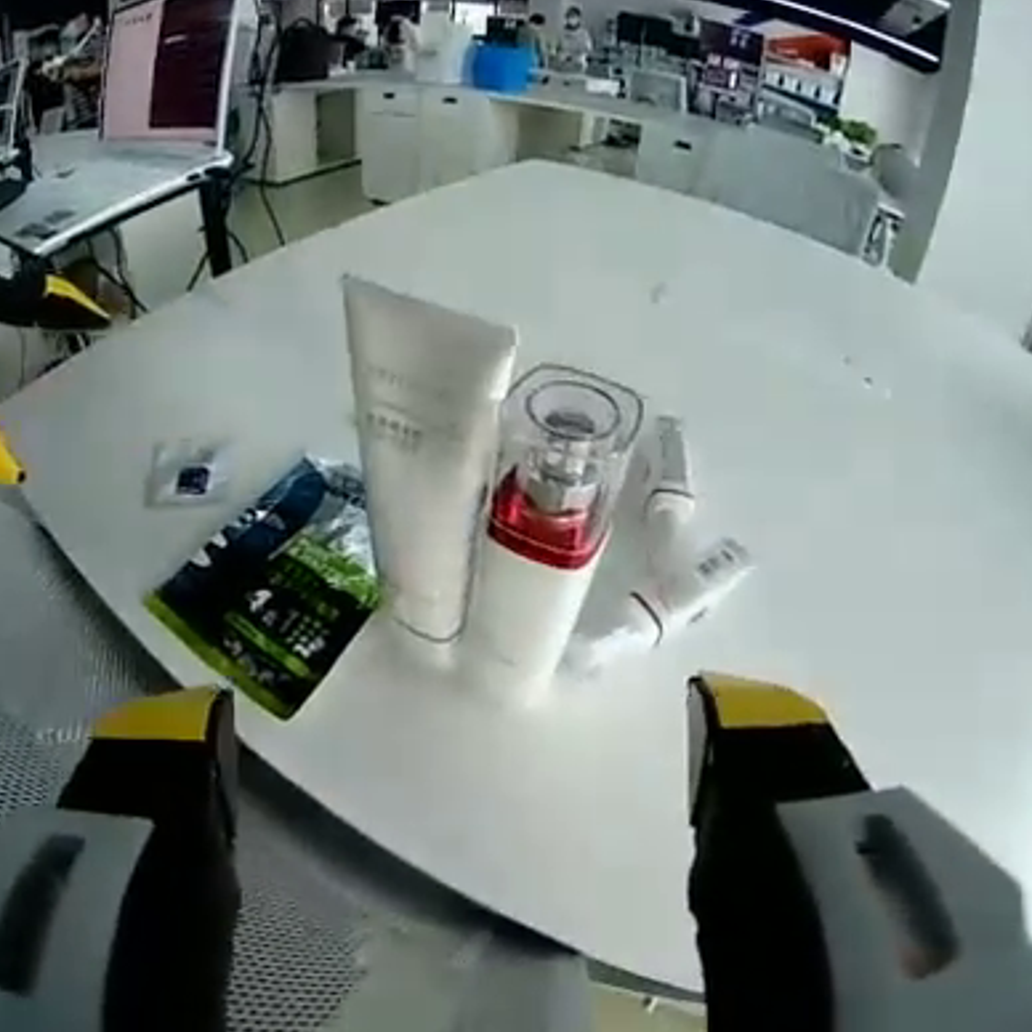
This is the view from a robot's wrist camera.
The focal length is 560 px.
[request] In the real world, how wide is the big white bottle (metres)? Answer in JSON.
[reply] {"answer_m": 0.038}
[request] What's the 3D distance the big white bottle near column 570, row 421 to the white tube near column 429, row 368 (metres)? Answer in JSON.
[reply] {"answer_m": 0.043}
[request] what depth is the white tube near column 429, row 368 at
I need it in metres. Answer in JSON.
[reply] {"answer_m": 0.161}
